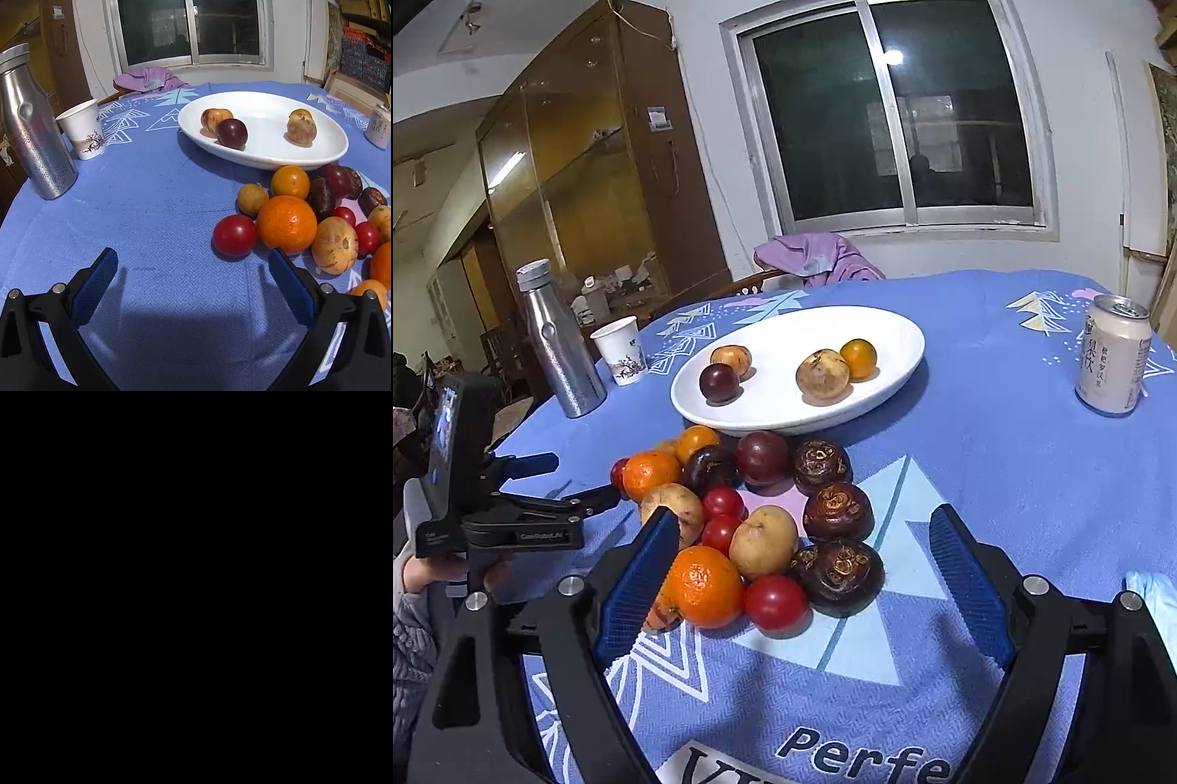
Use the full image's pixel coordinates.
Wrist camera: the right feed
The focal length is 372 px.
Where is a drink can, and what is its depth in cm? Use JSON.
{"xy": [1112, 356], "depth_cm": 21.6}
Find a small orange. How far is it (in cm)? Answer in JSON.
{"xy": [859, 360], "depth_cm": 33.3}
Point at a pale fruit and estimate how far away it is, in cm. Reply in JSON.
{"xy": [823, 374], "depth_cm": 30.9}
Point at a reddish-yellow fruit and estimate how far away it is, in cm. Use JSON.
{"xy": [733, 360], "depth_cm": 38.7}
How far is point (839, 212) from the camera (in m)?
1.44
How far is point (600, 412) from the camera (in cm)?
44.1
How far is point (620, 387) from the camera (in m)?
0.49
